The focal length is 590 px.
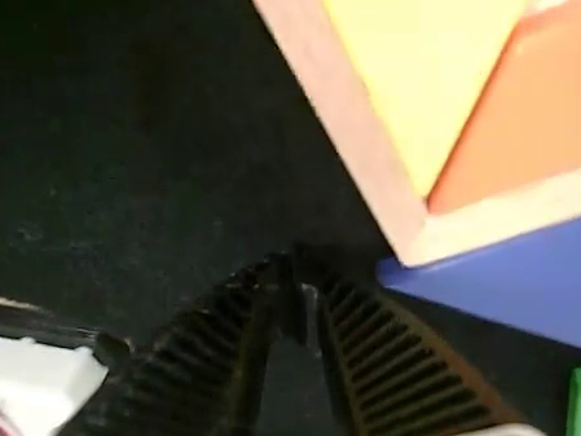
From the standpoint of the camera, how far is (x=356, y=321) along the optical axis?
0.357ft

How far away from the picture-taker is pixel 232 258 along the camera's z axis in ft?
0.445

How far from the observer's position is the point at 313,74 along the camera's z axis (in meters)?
0.098

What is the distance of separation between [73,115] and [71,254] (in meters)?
0.038

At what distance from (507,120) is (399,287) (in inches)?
1.63

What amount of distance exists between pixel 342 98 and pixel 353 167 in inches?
0.54

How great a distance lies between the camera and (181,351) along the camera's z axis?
100 mm

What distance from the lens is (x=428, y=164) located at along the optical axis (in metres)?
0.105

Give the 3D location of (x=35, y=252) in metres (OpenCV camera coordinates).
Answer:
(-0.060, 0.008, 0.144)

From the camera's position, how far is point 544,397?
5.72 inches

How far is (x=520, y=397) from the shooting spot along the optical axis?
147 millimetres

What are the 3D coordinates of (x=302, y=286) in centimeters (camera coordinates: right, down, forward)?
(0.2, 1.4, 11.9)

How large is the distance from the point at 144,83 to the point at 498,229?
73mm

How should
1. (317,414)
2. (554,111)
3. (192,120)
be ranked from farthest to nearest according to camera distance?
1. (317,414)
2. (192,120)
3. (554,111)

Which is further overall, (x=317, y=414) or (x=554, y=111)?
(x=317, y=414)

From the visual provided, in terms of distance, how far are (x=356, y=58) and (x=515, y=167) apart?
34mm

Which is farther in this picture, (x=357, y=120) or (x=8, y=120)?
(x=8, y=120)

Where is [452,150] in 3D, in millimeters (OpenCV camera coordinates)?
(29, -12, 102)

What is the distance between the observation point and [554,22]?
8.7 cm

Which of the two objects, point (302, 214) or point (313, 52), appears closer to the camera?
point (313, 52)

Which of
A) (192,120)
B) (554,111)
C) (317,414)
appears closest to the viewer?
(554,111)

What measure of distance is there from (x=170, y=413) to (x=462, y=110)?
6.7 cm

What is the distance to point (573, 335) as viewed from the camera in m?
0.120
